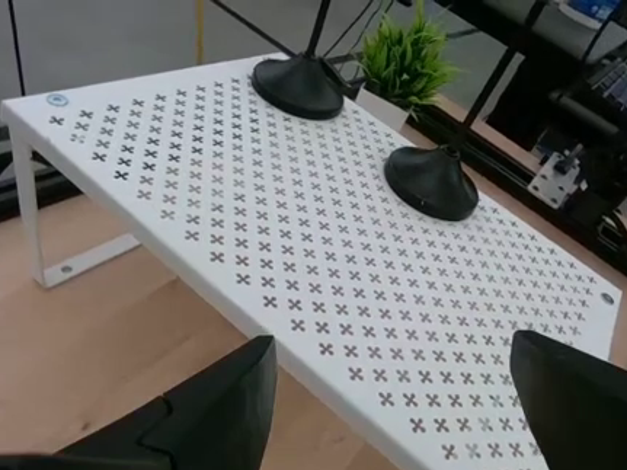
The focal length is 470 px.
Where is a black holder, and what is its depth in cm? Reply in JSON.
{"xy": [293, 85], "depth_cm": 32.2}
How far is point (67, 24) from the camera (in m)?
2.159
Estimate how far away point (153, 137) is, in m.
0.252
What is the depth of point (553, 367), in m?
0.087
